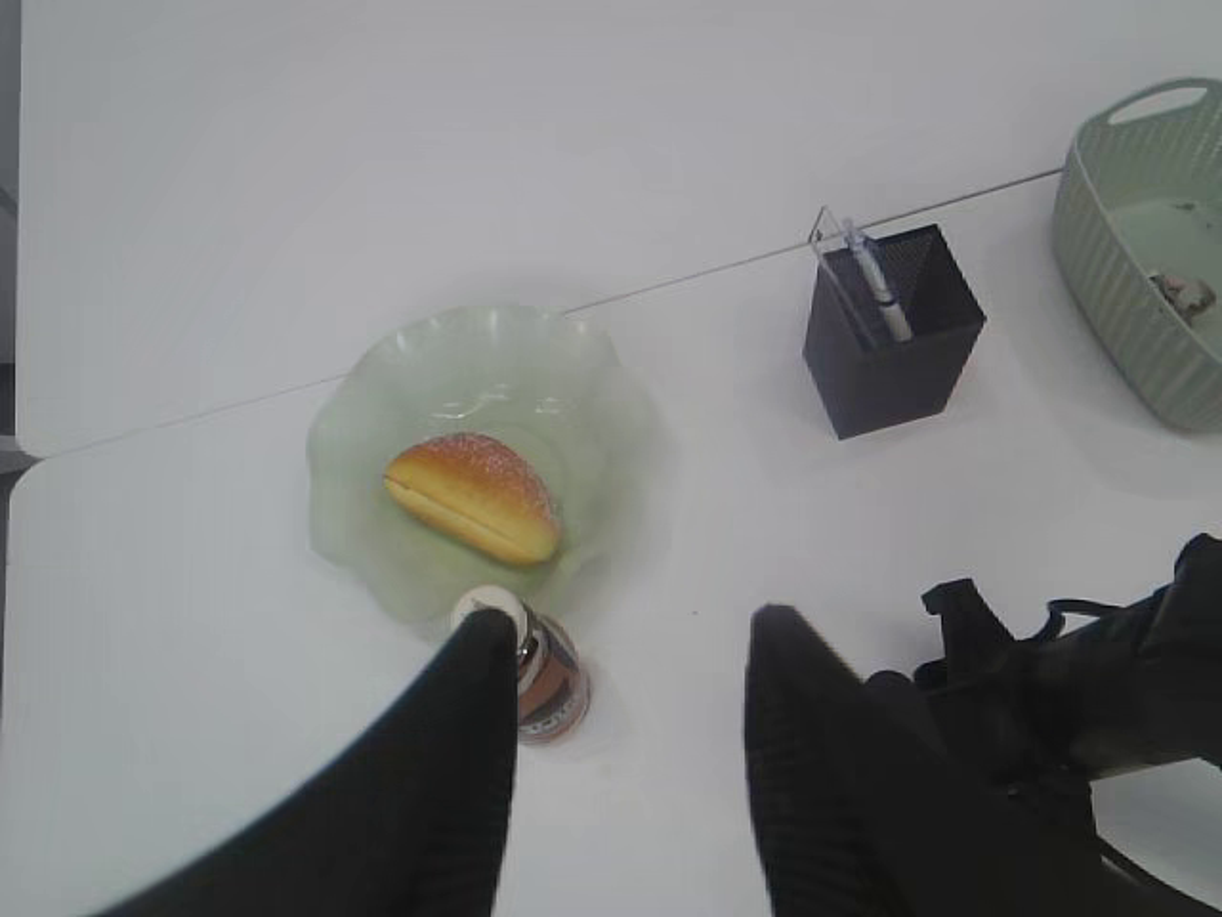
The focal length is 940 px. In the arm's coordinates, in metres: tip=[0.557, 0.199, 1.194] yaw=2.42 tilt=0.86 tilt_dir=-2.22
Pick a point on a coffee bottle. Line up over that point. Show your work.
Coffee bottle: at (535, 673)
Spot straight below the gripper: (682, 869)
Gap right in the image ≈ -0.065 m
Gap up in the image ≈ 0.076 m
Image right, in the arm's axes = (cos(yaw), sin(yaw)) = (cos(2.42), sin(2.42)) = (-0.751, 0.661)
Image up, in the arm's axes = (-sin(yaw), cos(yaw)) = (-0.661, -0.751)
Move = gap right × image right + gap up × image up = -0.065 × (-0.751, 0.661) + 0.076 × (-0.661, -0.751) = (-0.001, -0.100) m
New position = tip + move = (0.557, 0.199) + (-0.001, -0.100) = (0.556, 0.099) m
Distance to move = √((-0.001)² + (-0.100)²) = 0.100 m
Already lined up (within 0.02 m)? 0.100 ≥ 0.02, so no
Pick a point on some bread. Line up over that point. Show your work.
Bread: at (472, 497)
Spot straight below the gripper: (682, 869)
Gap right in the image ≈ -0.116 m
Gap up in the image ≈ 0.191 m
Image right, in the arm's axes = (cos(yaw), sin(yaw)) = (cos(2.42), sin(2.42)) = (-0.751, 0.661)
Image up, in the arm's axes = (-sin(yaw), cos(yaw)) = (-0.661, -0.751)
Move = gap right × image right + gap up × image up = -0.116 × (-0.751, 0.661) + 0.191 × (-0.661, -0.751) = (-0.039, -0.220) m
New position = tip + move = (0.557, 0.199) + (-0.039, -0.220) = (0.518, -0.021) m
Distance to move = √((-0.039)² + (-0.220)²) = 0.223 m
Already lined up (within 0.02 m)? 0.223 ≥ 0.02, so no
